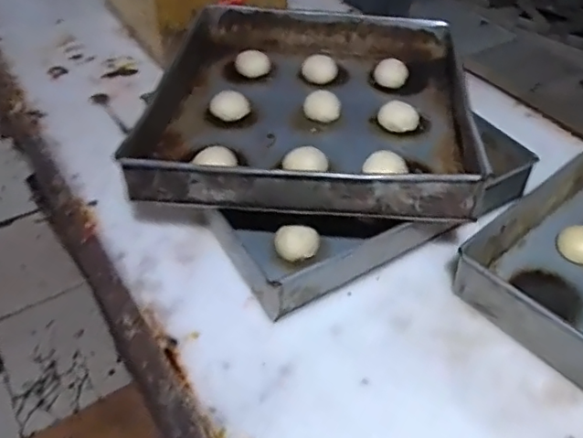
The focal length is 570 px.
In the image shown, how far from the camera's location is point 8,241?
1.959 m

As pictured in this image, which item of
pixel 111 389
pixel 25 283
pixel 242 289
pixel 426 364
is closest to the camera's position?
pixel 426 364

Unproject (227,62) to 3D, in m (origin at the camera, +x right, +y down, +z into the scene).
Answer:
(-0.102, -0.252, 0.893)

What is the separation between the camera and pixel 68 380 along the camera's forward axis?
1.581m

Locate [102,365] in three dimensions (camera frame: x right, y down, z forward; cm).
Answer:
(-50.0, 38.1, 160.0)

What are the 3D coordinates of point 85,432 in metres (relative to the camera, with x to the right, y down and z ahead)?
(-0.502, 0.513, 1.497)

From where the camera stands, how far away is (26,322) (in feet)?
5.532

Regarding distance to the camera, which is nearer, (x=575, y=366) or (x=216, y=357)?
(x=575, y=366)

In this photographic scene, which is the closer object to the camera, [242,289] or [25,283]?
[242,289]

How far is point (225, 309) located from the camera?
651mm

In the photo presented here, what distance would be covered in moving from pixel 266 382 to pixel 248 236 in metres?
0.183

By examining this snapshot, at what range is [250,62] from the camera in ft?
2.785

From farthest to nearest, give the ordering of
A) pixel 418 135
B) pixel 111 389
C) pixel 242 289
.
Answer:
pixel 111 389 > pixel 418 135 > pixel 242 289

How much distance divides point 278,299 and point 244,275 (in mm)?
71

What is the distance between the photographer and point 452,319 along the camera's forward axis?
0.637m

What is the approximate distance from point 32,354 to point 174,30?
3.560ft

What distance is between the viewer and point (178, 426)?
581 millimetres

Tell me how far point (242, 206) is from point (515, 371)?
0.334 metres

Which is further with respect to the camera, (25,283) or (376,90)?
(25,283)

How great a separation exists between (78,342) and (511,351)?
52.71 inches

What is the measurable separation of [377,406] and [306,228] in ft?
0.751

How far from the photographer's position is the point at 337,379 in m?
0.593

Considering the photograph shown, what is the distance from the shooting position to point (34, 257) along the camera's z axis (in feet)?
6.530
